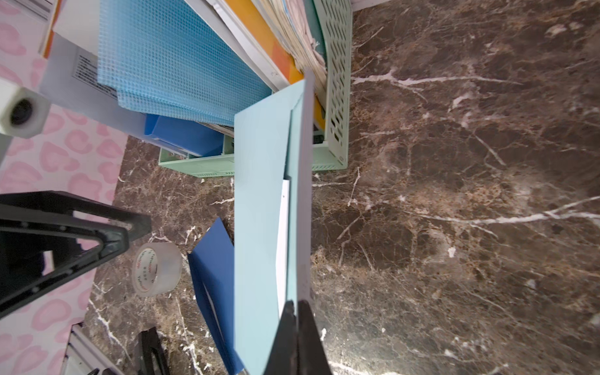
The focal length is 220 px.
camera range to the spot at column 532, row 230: 23 cm
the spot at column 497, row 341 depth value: 23 cm
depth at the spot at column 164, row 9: 20 cm
